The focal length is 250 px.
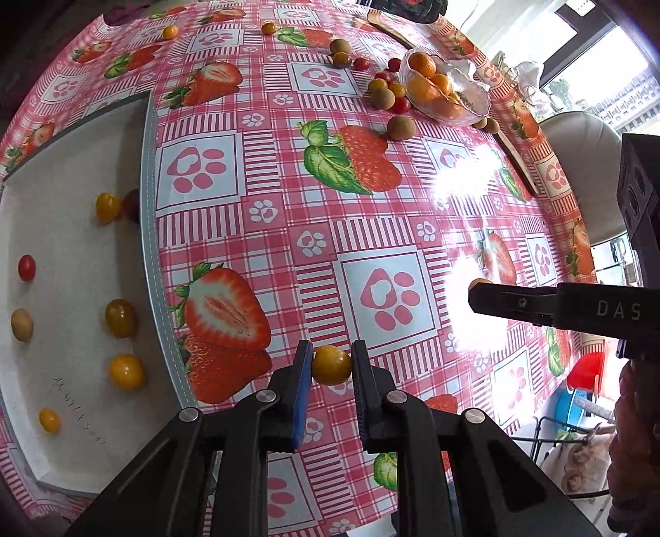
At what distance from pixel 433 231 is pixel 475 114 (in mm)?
157

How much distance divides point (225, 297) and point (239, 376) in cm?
5.1

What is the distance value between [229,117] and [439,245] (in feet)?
0.71

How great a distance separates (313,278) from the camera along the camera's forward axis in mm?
169

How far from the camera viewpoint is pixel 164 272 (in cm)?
14.2

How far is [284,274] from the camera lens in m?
0.16

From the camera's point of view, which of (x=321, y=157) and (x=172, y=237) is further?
(x=321, y=157)

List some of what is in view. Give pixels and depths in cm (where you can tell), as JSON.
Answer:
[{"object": "glossy plastic tablecloth", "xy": [289, 207], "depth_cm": 17.5}, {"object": "matt white tray", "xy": [74, 198]}, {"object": "clear glass bowl", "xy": [474, 97]}]

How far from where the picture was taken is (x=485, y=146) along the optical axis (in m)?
0.27

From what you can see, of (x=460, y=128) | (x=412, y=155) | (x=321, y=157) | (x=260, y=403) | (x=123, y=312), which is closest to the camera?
(x=260, y=403)

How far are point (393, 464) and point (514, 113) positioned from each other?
0.55 metres

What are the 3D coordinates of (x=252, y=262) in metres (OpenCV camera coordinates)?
(-0.052, -0.013, 0.160)

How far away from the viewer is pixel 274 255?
0.17m

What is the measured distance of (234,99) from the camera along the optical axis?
0.18 m

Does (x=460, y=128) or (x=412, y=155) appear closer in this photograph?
(x=412, y=155)

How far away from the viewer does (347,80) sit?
0.23 m

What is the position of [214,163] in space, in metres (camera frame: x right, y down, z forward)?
(-0.090, -0.091, 0.165)

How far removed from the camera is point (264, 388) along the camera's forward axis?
146mm
